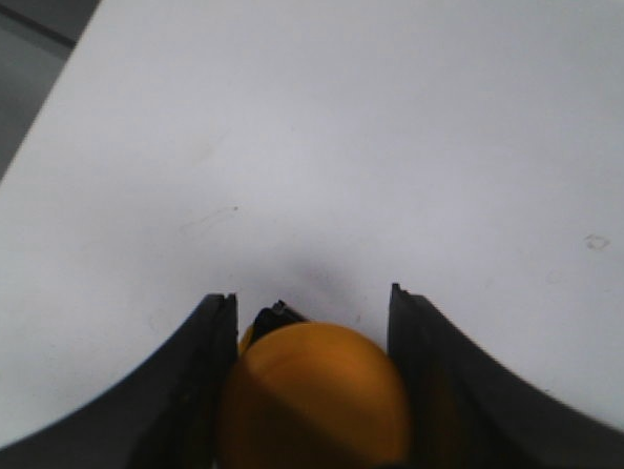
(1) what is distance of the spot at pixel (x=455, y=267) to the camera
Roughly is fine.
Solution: Roughly 21 centimeters from the viewpoint.
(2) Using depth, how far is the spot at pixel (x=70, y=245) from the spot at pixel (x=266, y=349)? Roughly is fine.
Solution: 13 centimeters
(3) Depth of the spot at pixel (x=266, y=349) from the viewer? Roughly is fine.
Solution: Approximately 11 centimeters.
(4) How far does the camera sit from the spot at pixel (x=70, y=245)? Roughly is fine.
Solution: Looks like 21 centimeters.
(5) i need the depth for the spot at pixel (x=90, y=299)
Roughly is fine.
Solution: Maybe 21 centimeters.
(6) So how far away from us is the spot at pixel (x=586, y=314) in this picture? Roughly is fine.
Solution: Approximately 21 centimeters.
